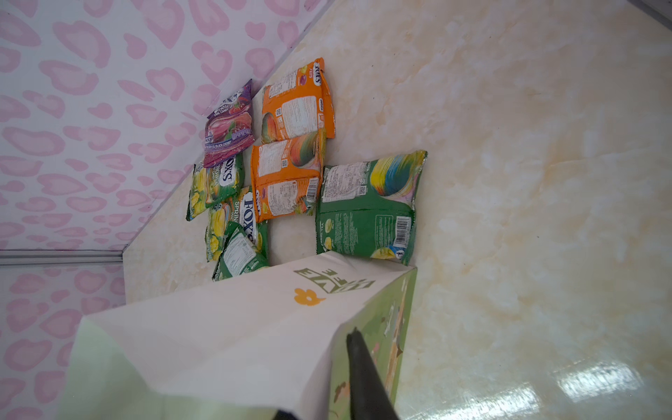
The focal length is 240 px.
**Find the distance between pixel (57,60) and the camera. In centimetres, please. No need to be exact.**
~37 cm

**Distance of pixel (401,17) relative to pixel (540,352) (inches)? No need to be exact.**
~17 in

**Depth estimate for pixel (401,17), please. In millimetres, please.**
~347 mm

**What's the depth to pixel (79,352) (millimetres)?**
~90 mm

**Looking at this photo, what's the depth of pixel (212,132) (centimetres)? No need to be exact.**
~48 cm

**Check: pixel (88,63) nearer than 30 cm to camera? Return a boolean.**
False

